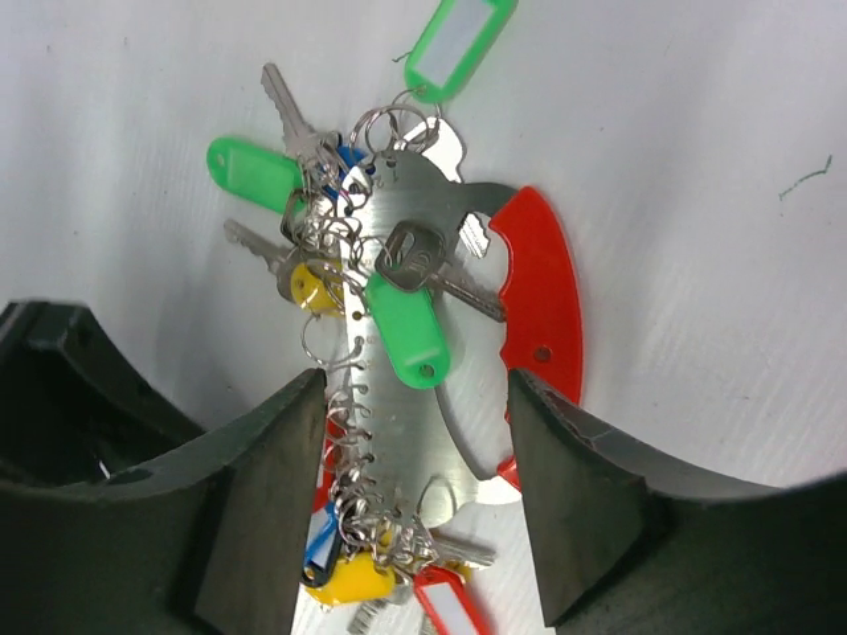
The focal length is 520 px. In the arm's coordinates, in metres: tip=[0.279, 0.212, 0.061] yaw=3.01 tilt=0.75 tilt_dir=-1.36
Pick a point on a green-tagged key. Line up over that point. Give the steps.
Green-tagged key: pixel (463, 29)
Spot straight below the gripper: (453, 343)
Gap right in the picture ≈ 0.002 m
Gap up in the picture ≈ 0.108 m
Picture right, in the arm's axes = (cos(yaw), sin(yaw)) = (cos(3.01), sin(3.01)) = (-0.991, 0.131)
Picture up, in the arm's axes = (-sin(yaw), cos(yaw)) = (-0.131, -0.991)
Move = gap right * picture right + gap up * picture up = 0.002 * (-0.991, 0.131) + 0.108 * (-0.131, -0.991) = (-0.016, -0.107) m
Target = tip + move = (0.279, 0.212) + (-0.016, -0.107) = (0.263, 0.105) m
Length of the move = sqrt((-0.016)^2 + (-0.107)^2) = 0.108 m
Lined up before the move (within 0.02 m)? 0.108 >= 0.02, so no
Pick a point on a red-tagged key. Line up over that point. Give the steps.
Red-tagged key: pixel (445, 601)
Spot straight below the gripper: (453, 343)
Gap right in the picture ≈ -0.004 m
Gap up in the picture ≈ -0.120 m
Picture right, in the arm's axes = (cos(yaw), sin(yaw)) = (cos(3.01), sin(3.01)) = (-0.991, 0.131)
Picture up, in the arm's axes = (-sin(yaw), cos(yaw)) = (-0.131, -0.991)
Move = gap right * picture right + gap up * picture up = -0.004 * (-0.991, 0.131) + (-0.120) * (-0.131, -0.991) = (0.020, 0.118) m
Target = tip + move = (0.279, 0.212) + (0.020, 0.118) = (0.299, 0.330) m
Length of the move = sqrt(0.020^2 + 0.118^2) = 0.120 m
Lined up before the move (within 0.02 m)? 0.120 >= 0.02, so no
